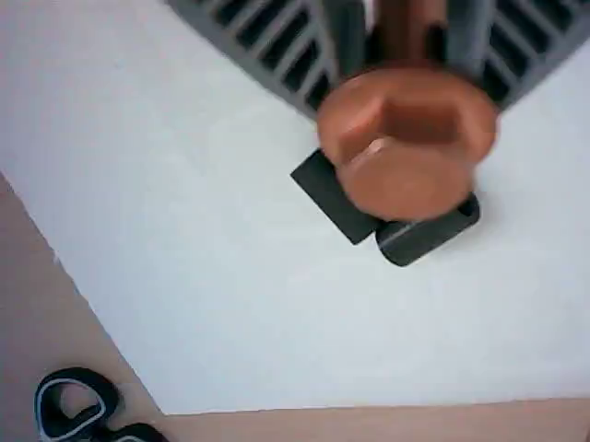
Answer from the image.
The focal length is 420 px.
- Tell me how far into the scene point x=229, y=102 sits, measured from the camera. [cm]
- Around 16.7 cm.
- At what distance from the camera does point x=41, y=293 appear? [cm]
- Close to 21.3 cm.
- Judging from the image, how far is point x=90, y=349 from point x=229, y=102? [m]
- Looks like 0.148 m.
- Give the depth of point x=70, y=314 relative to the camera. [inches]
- 8.5 in, roughly.
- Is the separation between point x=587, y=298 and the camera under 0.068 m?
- no
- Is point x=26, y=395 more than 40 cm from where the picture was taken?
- no
